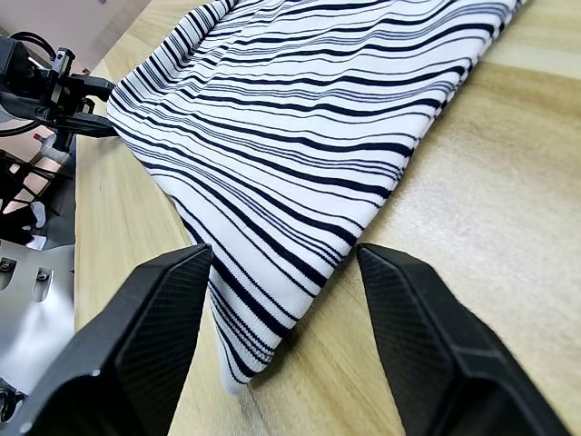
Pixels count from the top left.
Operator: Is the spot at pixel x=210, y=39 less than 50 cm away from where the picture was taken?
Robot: Yes
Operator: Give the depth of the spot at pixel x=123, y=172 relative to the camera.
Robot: 25.7 cm
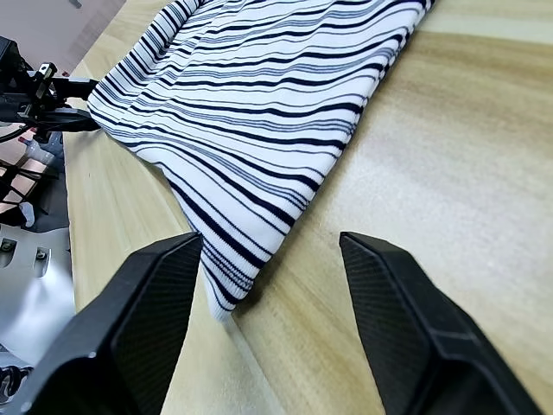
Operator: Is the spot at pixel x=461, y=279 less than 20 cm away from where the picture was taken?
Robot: Yes
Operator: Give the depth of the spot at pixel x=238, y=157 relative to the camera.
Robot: 15.3 cm
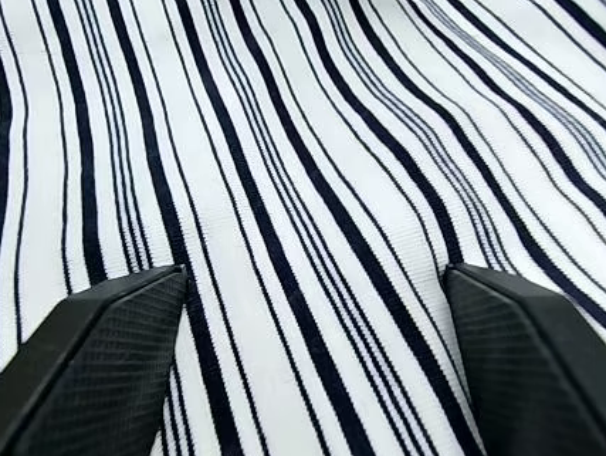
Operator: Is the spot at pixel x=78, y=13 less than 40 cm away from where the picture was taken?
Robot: Yes
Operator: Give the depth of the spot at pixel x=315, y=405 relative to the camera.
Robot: 8.5 cm
